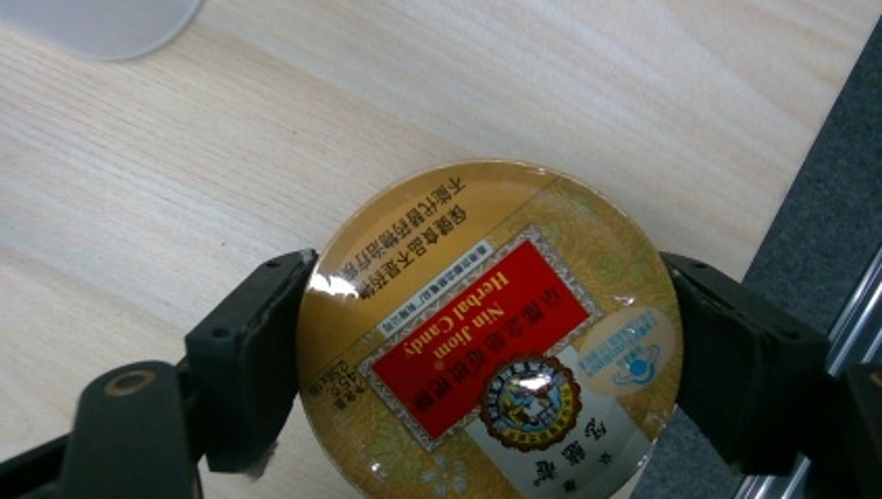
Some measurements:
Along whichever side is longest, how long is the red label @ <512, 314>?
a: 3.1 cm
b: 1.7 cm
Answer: a
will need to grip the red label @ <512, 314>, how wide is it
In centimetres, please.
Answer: 1.2 cm.
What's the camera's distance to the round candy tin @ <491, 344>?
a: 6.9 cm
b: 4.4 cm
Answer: a
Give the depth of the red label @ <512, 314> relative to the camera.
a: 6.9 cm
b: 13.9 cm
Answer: a
